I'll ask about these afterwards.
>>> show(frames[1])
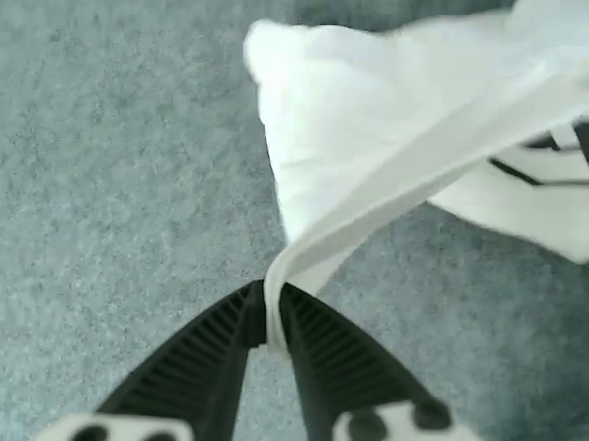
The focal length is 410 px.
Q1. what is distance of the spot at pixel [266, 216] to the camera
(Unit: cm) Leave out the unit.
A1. 27.7

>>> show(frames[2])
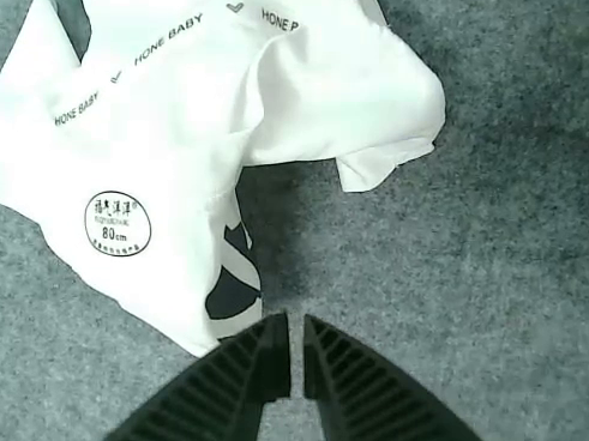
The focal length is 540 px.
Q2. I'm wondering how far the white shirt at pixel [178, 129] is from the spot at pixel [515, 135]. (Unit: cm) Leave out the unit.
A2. 13.5

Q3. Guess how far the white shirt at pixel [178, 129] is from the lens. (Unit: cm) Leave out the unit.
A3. 17.5

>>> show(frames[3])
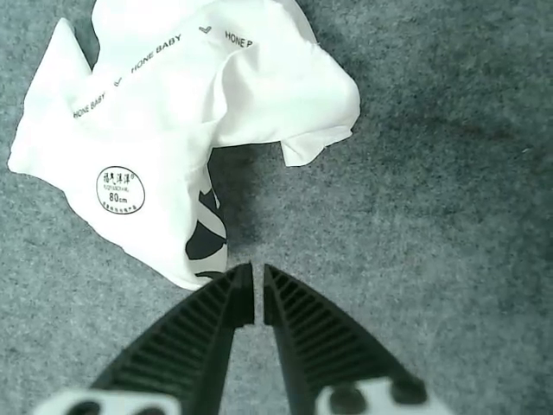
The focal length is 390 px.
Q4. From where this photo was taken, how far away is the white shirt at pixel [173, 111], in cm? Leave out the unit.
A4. 16.9

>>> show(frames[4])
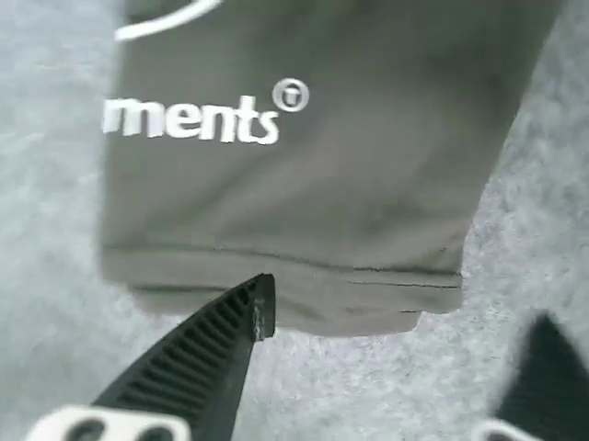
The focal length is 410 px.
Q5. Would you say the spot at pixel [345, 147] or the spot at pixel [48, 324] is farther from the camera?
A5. spot at pixel [48, 324]

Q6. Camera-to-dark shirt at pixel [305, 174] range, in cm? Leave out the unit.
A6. 18.9

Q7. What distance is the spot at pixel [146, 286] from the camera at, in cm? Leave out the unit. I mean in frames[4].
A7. 21.6

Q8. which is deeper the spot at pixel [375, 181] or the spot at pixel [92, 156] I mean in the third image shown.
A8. spot at pixel [375, 181]

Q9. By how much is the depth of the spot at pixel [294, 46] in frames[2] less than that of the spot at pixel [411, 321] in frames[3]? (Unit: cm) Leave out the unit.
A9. 5.1

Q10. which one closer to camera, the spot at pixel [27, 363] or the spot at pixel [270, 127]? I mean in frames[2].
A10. spot at pixel [270, 127]

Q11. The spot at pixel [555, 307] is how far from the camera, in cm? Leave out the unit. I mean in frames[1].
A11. 24.1

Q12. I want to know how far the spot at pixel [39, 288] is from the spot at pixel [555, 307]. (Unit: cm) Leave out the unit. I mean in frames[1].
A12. 36.0

